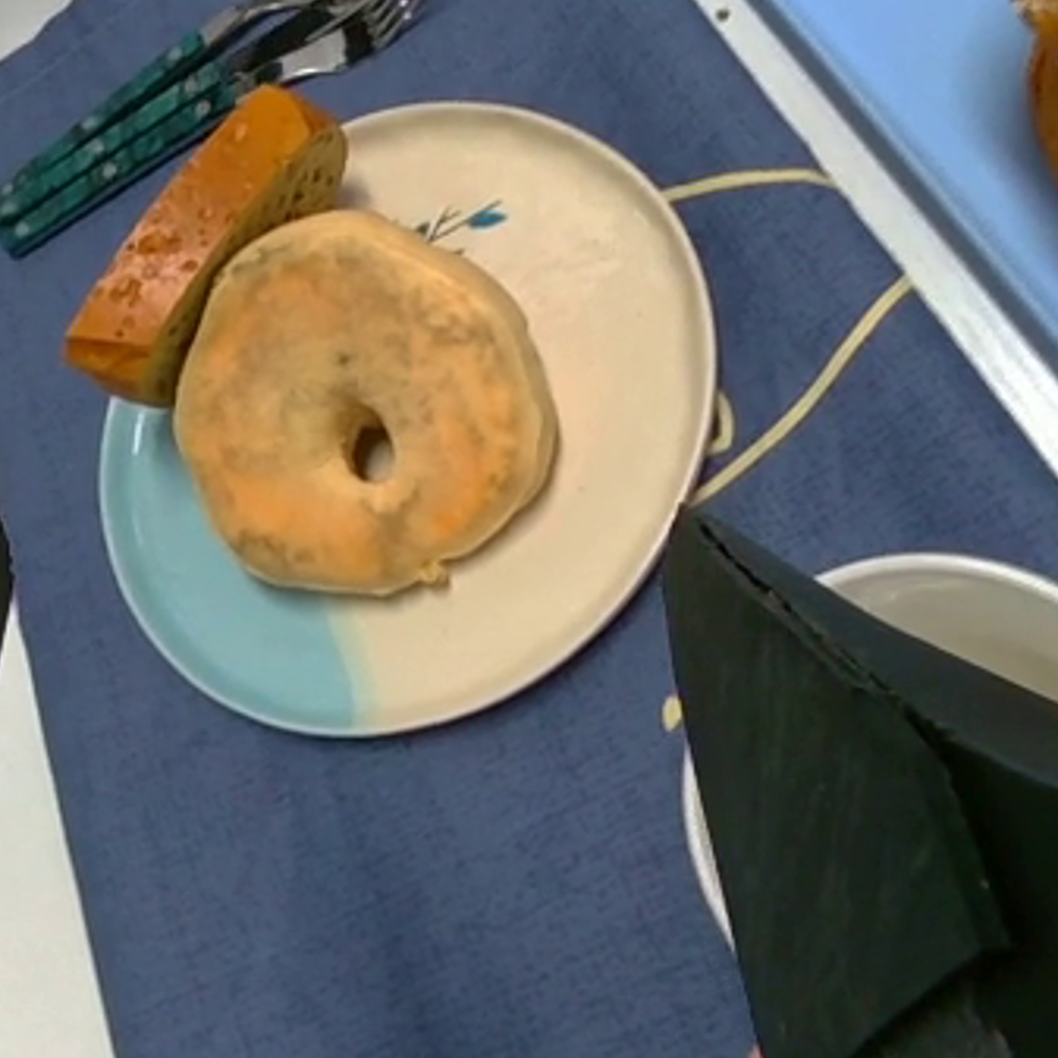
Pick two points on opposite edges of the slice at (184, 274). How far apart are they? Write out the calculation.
Real size ≈ 10.7 cm
Endpoints: (98, 381), (320, 108)
Size in the image = √((320 − 98)² + (381 − 108)²) = 352 px
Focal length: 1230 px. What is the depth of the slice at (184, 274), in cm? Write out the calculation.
Depth = focal length × real size / size in the image = 1230 × 10.7 / 352 = 37.4 cm
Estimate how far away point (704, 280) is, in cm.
35.4
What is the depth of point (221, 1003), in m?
0.34
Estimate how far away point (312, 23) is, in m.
0.47
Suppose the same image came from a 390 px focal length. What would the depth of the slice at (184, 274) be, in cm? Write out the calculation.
Depth = focal length × real size / size in the image = 390 × 10.7 / 352 = 11.9 cm
